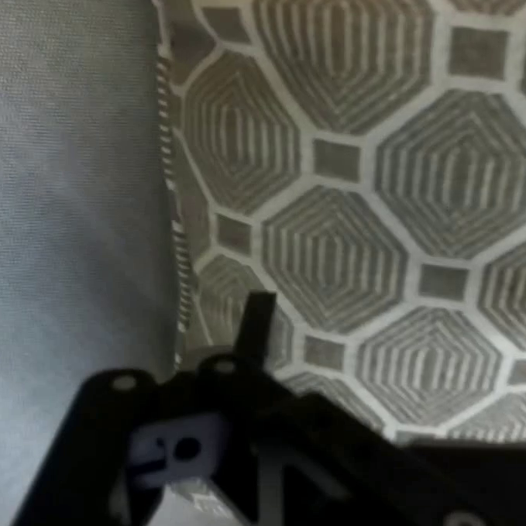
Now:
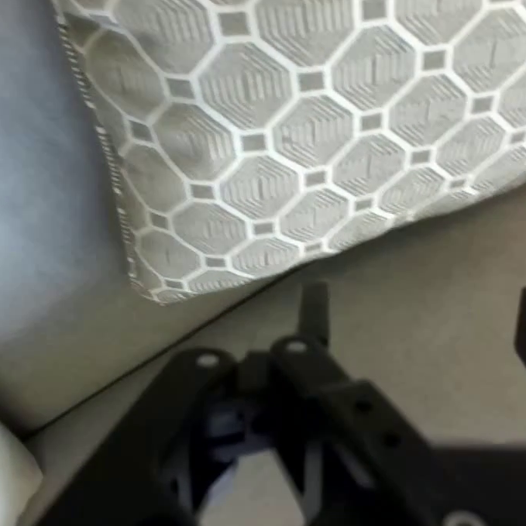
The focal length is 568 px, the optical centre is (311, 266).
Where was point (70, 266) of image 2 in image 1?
hidden
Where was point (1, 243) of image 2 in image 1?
hidden
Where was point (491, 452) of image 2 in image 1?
on the gripper
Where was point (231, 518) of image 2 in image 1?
out of view
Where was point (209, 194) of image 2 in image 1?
hidden
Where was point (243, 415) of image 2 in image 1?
on the gripper
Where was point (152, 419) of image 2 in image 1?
on the gripper
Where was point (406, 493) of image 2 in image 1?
on the gripper
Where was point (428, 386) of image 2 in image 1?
out of view
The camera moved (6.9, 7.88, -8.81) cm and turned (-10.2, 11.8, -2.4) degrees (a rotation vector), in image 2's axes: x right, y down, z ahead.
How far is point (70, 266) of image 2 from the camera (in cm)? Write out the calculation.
Same point in image 1: hidden, so can't triangulate
Estimated depth: about 45.5 cm
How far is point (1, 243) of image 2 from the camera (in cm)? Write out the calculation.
Same point in image 1: hidden, so can't triangulate
Estimated depth: about 42.0 cm
